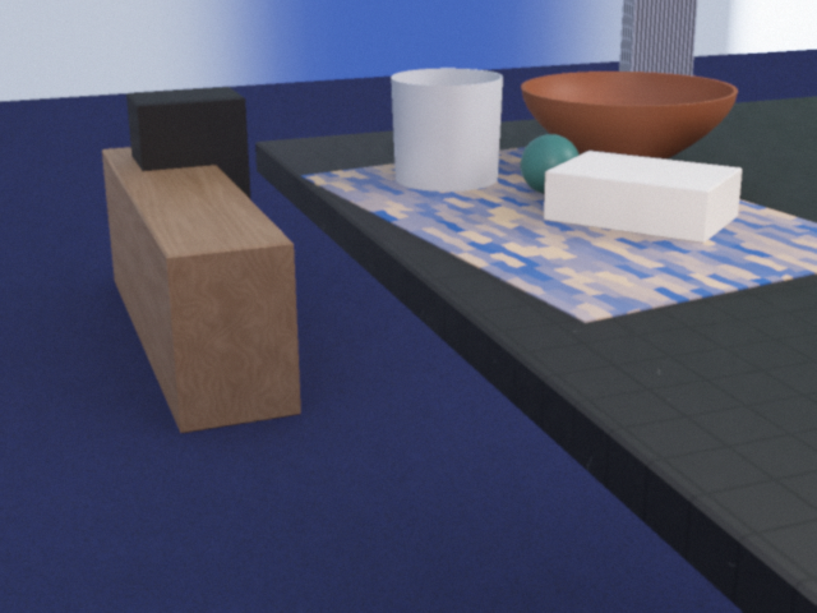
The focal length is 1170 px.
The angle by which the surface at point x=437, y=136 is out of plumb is 2°.
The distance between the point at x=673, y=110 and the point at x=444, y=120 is 17.1 cm.
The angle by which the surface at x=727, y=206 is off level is 90°.
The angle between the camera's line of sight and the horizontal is 20°.
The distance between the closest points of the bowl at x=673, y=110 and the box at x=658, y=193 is 5.5 cm.
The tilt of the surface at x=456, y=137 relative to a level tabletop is 88°.
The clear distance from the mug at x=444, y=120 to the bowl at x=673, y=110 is 3.7 cm.
